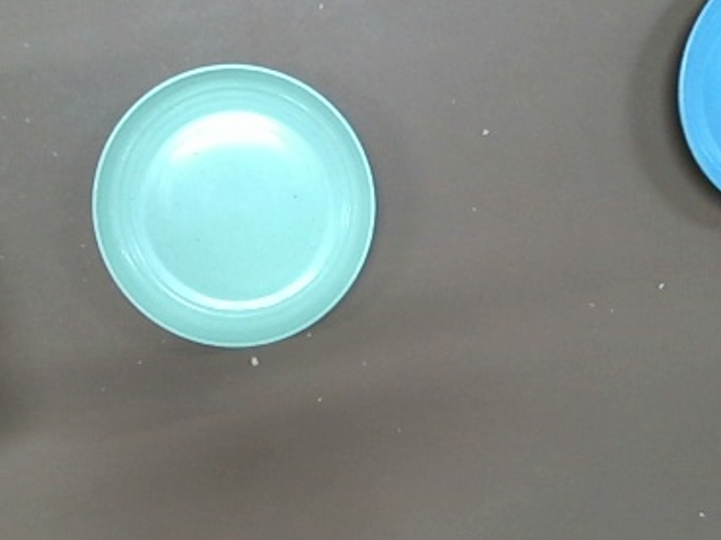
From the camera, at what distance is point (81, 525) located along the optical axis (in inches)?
22.49

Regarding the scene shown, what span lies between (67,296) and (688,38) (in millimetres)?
488

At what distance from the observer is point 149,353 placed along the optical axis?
55.7 centimetres

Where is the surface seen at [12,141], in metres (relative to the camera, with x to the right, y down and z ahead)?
(-0.250, -0.092, 0.523)

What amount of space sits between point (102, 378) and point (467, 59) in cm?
35.6

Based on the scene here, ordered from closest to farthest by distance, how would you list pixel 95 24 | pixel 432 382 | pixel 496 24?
pixel 95 24
pixel 496 24
pixel 432 382

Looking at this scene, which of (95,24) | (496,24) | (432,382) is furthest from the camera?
(432,382)

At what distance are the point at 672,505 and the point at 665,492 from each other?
0.014 m

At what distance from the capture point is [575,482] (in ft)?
2.012

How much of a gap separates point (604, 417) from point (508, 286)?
131mm

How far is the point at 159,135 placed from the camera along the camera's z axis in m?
0.524

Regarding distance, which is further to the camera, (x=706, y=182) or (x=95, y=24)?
(x=706, y=182)

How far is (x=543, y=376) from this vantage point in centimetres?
59.7

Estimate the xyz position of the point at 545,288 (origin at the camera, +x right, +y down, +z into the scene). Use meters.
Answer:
(0.137, 0.014, 0.586)

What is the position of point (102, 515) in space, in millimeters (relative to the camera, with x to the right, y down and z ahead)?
(-201, 192, 572)

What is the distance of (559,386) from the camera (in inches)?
23.60

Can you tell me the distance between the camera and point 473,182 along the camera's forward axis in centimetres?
56.7

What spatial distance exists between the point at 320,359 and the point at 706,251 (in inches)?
11.84

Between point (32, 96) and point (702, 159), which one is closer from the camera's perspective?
point (32, 96)

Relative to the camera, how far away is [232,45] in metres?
0.532

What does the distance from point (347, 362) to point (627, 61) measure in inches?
11.77

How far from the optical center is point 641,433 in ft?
2.012
